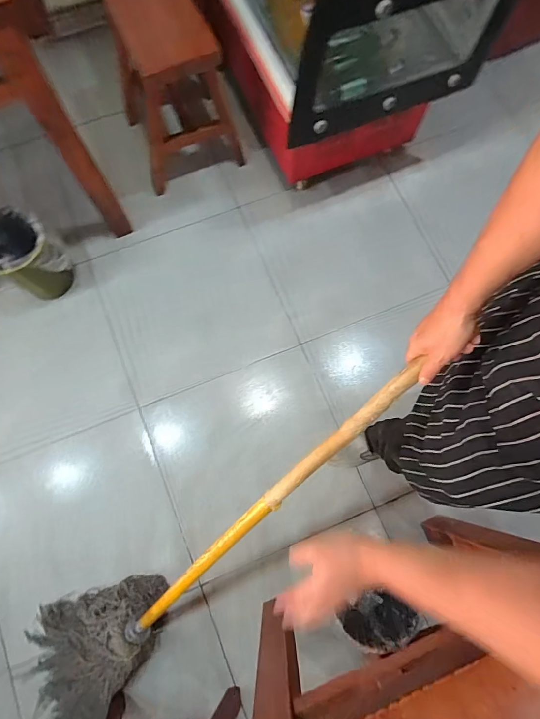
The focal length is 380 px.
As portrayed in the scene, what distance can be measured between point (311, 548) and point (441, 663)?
0.781ft

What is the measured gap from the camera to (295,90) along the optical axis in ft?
3.581

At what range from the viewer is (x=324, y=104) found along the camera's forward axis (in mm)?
1143

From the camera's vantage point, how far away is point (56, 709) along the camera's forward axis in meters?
1.019

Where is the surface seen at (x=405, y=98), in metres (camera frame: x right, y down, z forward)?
(0.405, -0.776, 1.210)

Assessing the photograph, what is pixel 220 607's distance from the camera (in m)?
1.131

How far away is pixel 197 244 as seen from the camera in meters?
1.490

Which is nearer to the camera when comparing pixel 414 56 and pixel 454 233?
pixel 414 56

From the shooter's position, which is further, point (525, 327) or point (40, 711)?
point (40, 711)

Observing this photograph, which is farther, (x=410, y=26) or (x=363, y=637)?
(x=410, y=26)

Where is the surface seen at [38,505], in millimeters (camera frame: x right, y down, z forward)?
(-764, 490, 1215)

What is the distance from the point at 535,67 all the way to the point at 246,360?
1.602 metres

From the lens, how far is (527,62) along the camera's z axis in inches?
62.49

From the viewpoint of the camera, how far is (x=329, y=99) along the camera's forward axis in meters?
1.139

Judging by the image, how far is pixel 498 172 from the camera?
159.0 cm

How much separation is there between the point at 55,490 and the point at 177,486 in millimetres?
415

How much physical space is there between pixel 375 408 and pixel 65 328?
118.8cm

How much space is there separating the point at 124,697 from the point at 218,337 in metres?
1.112

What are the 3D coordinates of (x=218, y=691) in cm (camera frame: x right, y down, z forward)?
(-15.7, 100.2, 106.2)

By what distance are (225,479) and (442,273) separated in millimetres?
1093

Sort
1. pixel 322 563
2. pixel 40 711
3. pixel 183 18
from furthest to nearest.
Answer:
1. pixel 183 18
2. pixel 40 711
3. pixel 322 563

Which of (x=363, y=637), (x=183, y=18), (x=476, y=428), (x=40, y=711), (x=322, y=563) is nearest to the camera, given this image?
(x=322, y=563)

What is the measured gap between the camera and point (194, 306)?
54.62 inches
